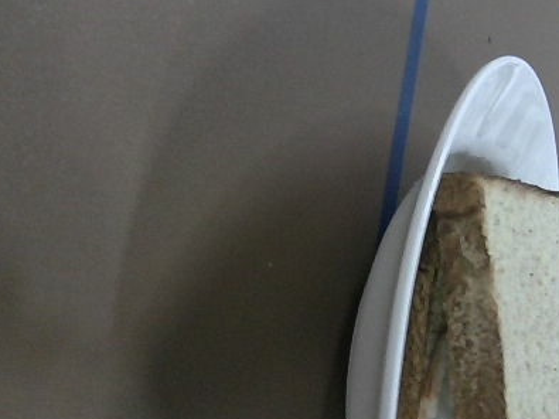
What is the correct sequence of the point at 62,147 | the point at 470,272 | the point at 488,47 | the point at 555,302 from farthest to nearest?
the point at 488,47
the point at 555,302
the point at 470,272
the point at 62,147

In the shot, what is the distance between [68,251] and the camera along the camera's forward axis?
5.93 inches

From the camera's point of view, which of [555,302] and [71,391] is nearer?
[71,391]

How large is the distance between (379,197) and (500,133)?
5.6 cm

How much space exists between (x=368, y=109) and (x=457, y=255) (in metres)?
0.068

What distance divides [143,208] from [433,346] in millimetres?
97

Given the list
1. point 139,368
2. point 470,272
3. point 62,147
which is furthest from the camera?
point 470,272

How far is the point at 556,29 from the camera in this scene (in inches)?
15.22

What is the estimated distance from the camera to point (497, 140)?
25.2cm

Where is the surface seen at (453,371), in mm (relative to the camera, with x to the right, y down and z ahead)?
(53, 49, 199)

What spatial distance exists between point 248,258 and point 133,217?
4.2 cm

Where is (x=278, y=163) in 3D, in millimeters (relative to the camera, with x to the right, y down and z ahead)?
(0, -14, 200)

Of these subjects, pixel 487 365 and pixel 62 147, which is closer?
pixel 62 147

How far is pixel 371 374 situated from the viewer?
0.186 m

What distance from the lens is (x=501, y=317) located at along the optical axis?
0.196 meters

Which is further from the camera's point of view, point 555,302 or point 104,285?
point 555,302

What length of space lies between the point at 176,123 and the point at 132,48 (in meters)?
0.022

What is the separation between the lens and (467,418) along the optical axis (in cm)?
19.8

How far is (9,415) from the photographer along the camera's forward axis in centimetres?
14.4

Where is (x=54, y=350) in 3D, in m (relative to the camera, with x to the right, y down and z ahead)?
(-0.049, 0.031, 0.151)

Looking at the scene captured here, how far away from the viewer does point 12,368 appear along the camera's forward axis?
0.144 meters

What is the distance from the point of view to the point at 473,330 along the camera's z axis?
0.640ft

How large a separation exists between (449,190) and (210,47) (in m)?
0.081
